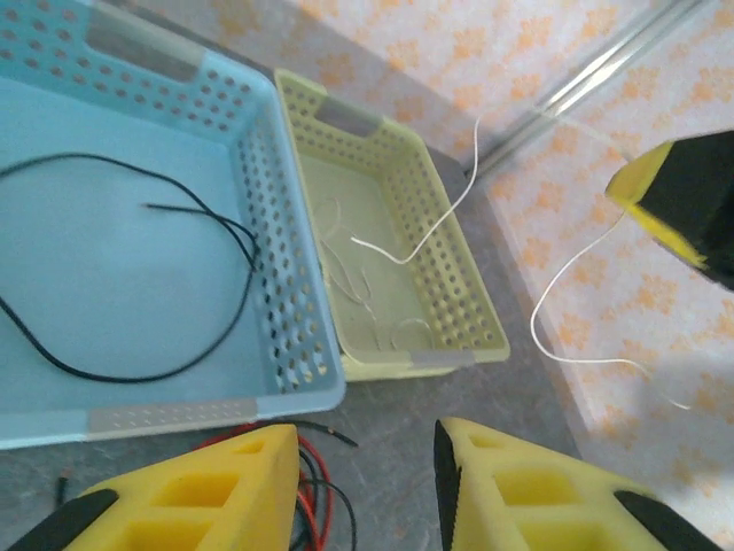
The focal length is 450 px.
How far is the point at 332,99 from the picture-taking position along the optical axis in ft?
1.519

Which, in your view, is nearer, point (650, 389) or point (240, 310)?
point (240, 310)

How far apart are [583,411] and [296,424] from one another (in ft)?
1.614

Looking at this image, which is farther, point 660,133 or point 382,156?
point 660,133

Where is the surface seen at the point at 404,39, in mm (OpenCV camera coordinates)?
(56, -310, 588)

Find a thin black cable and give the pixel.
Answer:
(241, 242)

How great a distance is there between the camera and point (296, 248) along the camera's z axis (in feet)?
1.106

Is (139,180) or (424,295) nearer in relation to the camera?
(139,180)

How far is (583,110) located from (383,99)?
1.065 ft

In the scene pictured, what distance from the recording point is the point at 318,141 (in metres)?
0.506

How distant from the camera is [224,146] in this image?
1.433 ft

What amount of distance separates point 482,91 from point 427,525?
0.604 m

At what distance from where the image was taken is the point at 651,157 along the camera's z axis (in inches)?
8.86

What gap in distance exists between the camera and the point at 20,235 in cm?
28.2

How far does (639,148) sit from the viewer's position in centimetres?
64.5

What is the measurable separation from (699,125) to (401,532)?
626 millimetres

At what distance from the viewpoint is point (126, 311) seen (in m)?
0.302

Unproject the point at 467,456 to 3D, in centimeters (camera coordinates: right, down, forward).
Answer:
(1.7, 2.9, 7.3)
